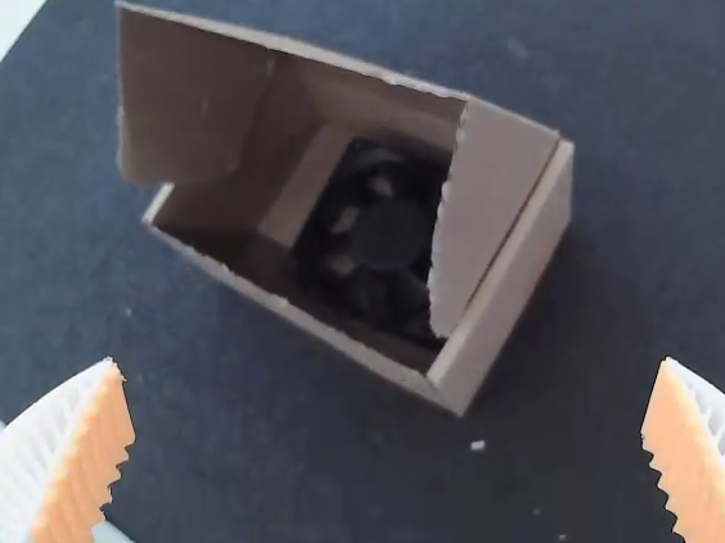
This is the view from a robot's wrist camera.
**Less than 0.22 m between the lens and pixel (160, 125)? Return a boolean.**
False

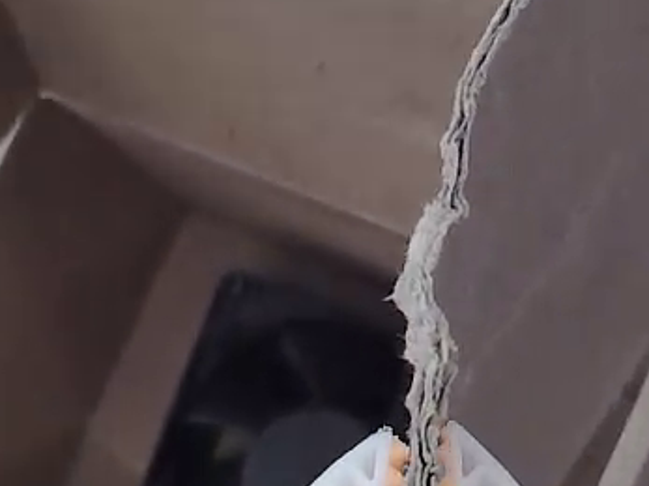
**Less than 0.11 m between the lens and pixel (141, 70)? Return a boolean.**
False

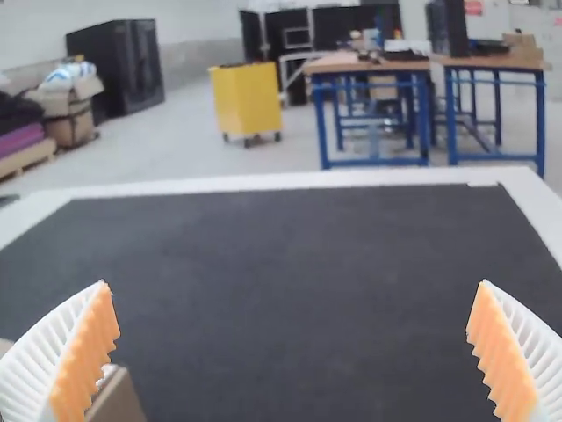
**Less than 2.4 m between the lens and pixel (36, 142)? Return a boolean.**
False

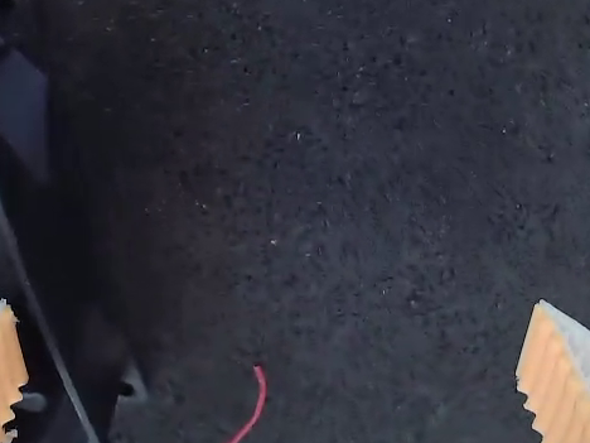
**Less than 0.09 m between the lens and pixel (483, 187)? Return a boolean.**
False

